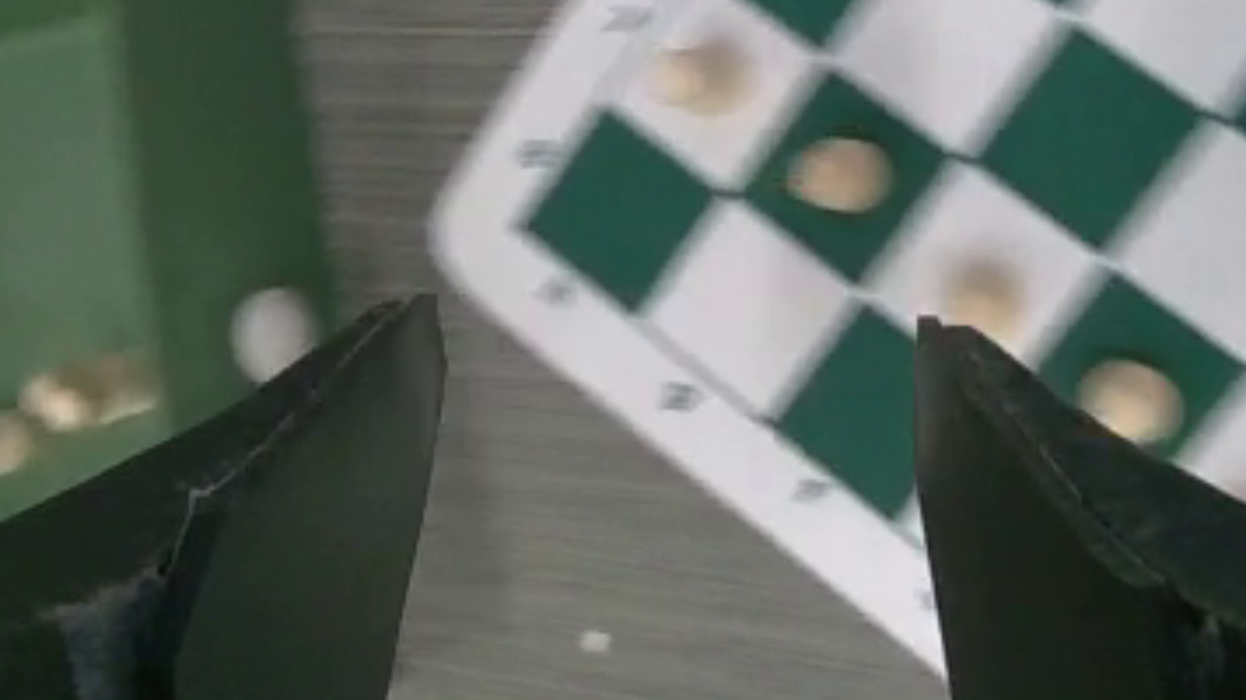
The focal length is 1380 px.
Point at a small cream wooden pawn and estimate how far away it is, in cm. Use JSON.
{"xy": [841, 176], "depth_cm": 29.1}
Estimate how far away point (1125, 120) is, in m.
0.282
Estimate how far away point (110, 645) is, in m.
0.068
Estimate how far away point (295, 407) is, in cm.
11.1
